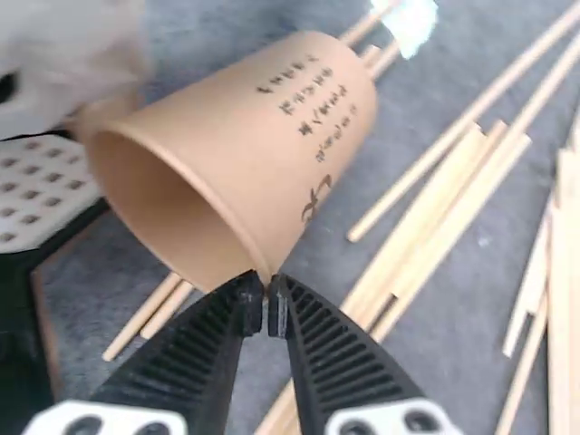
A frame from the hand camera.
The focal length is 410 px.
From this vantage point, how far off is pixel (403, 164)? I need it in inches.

Roughly 8.4 inches

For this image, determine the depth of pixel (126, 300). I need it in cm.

Roughly 18.5 centimetres

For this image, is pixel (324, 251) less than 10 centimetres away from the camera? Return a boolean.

False

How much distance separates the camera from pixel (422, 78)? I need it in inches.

Roughly 8.6 inches

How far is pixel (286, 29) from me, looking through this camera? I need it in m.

Roughly 0.206 metres

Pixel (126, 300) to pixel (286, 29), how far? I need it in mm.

Roughly 151 millimetres

